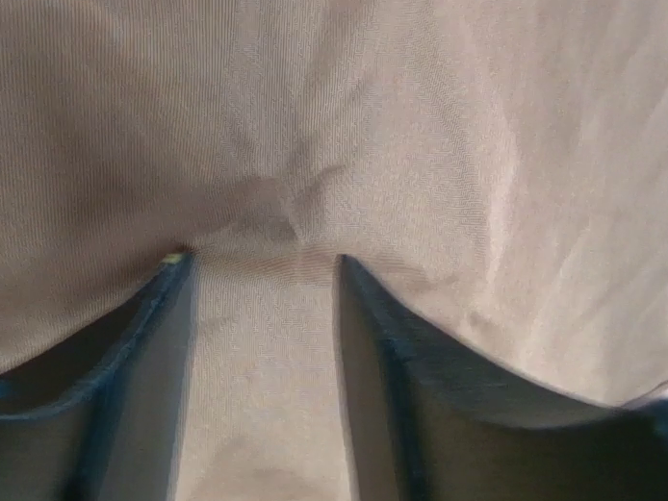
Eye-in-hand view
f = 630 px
> distance gripper fingertips→the napkin seen at (221, 25)? Report lengths in centimetres. Answer in a sentence.
The separation between the fingertips and the napkin seen at (221, 25) measures 5.7 cm.
